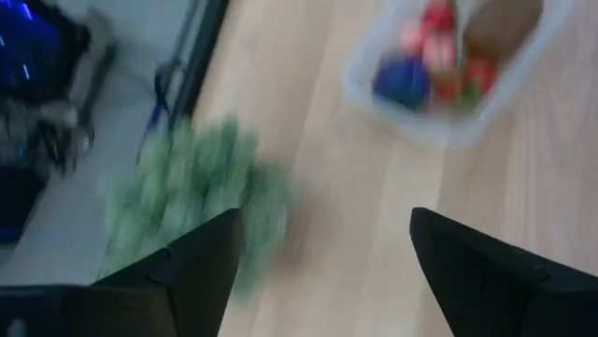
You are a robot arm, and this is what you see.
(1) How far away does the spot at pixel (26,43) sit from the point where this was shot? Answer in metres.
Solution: roughly 1.706 metres
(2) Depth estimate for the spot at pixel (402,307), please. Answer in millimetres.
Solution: roughly 248 millimetres
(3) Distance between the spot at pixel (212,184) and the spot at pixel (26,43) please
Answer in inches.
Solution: roughly 88.3 inches
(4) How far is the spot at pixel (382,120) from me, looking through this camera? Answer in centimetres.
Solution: roughly 29.6 centimetres
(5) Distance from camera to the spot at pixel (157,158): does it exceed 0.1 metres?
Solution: yes
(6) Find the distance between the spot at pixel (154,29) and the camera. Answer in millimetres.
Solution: roughly 1884 millimetres
